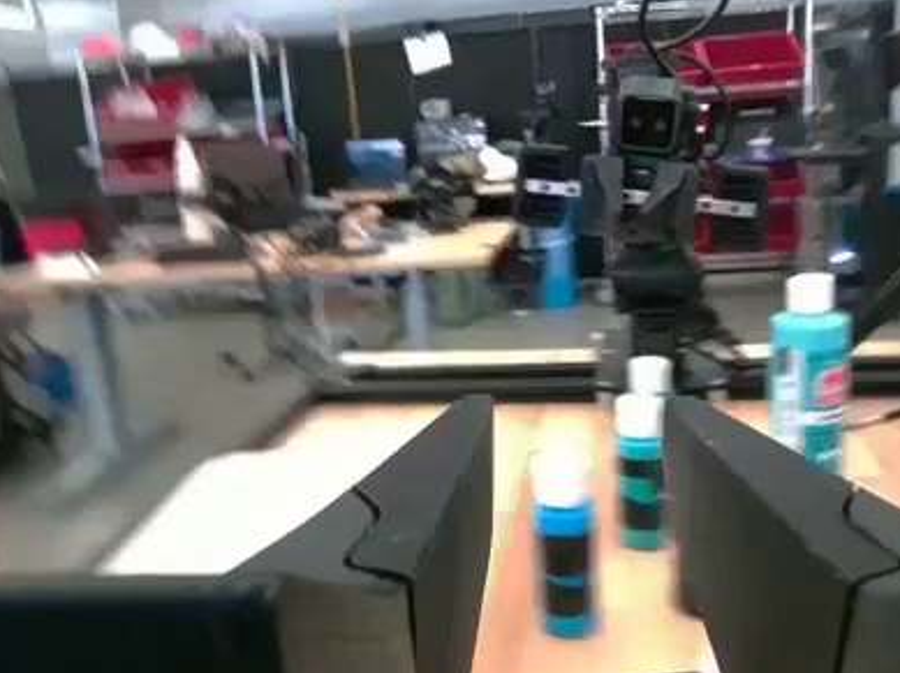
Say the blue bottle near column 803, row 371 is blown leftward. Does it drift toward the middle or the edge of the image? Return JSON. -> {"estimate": "the middle"}
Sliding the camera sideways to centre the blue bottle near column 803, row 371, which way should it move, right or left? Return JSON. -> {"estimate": "right"}
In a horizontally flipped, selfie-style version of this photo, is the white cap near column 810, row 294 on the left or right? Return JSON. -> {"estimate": "left"}
